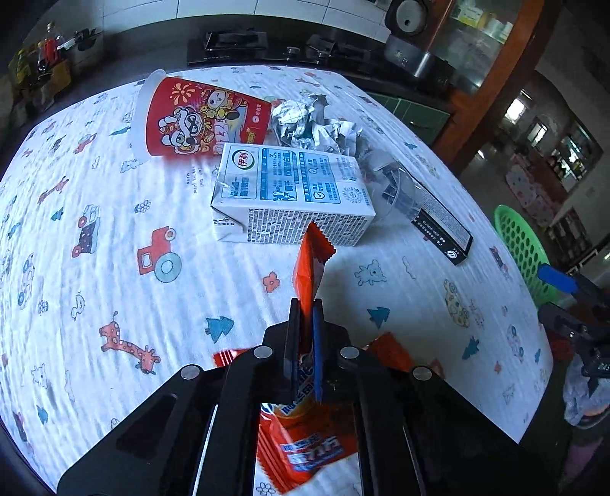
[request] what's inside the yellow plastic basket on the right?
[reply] the basket is green, not yellow
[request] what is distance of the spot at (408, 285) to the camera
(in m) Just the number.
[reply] 0.179
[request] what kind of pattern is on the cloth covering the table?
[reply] it's white with small cartoon prints like giraffes, trees and vehicles.
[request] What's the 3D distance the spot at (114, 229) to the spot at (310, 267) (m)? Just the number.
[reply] 0.158
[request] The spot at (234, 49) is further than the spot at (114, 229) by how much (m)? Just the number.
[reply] 0.360
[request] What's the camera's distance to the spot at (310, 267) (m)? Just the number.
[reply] 0.122
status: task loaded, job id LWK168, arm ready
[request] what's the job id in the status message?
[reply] LWK168
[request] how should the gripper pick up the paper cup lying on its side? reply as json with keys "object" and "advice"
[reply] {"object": "paper cup", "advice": "grip it gently around the side so it doesn't get crushed"}
